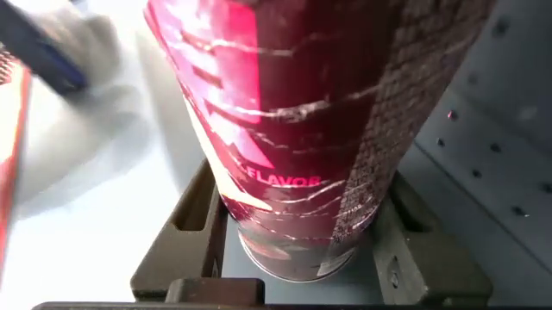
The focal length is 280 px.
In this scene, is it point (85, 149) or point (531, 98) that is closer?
point (531, 98)

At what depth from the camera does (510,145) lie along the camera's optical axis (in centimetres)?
12.5

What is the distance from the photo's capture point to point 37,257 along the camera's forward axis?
0.194 metres

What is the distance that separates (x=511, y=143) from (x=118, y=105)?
0.298 meters

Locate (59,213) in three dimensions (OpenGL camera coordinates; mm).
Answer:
(-163, -45, -211)

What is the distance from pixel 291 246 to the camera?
0.301 ft

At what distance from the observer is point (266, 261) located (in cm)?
11.3

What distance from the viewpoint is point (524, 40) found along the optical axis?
10.3 centimetres

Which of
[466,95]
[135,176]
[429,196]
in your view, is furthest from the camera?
[135,176]

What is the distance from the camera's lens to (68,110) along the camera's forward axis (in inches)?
11.02

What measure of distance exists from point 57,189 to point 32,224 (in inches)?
1.18

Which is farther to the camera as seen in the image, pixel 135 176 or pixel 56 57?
pixel 56 57

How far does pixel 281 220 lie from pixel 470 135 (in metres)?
0.120

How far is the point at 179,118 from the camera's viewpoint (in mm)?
245

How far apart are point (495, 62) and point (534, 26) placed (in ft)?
0.060

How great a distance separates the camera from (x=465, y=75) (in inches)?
5.11

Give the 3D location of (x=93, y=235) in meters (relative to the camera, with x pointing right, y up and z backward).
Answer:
(-0.127, -0.057, -0.196)
